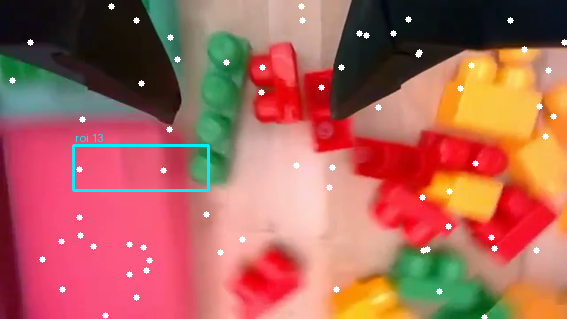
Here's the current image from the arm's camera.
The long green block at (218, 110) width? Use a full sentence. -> The long green block at (218, 110) has a width of 32 millimetres.
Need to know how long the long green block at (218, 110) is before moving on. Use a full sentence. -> At full length, the long green block at (218, 110) measures close to 122 millimetres.
